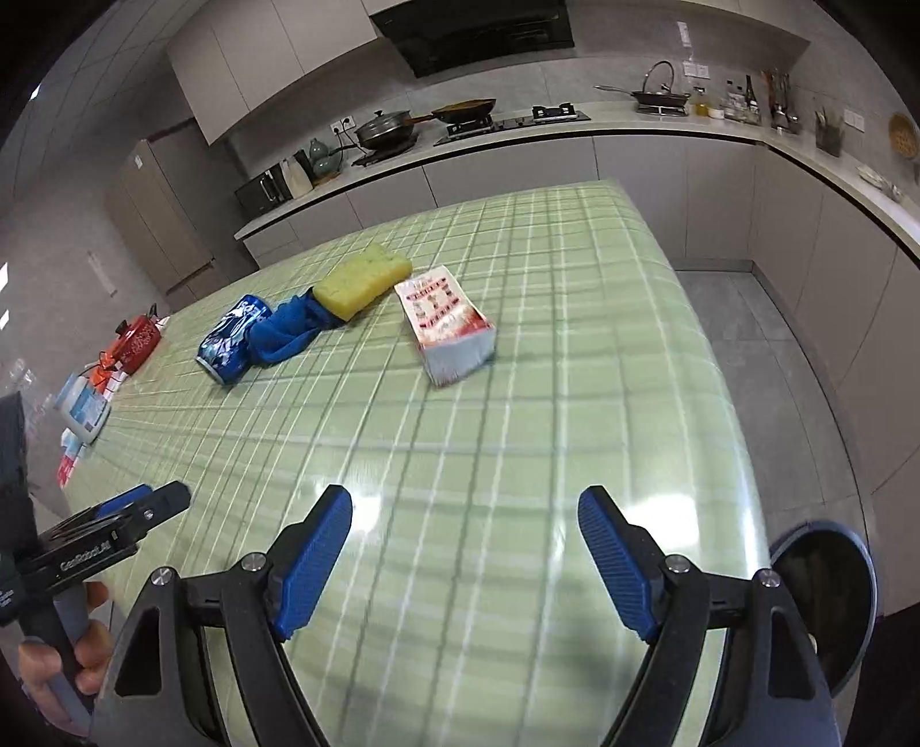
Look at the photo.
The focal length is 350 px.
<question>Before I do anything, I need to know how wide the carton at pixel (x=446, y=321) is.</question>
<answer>5.0 cm wide.</answer>
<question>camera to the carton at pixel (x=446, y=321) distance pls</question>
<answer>Its depth is about 25.6 cm.</answer>
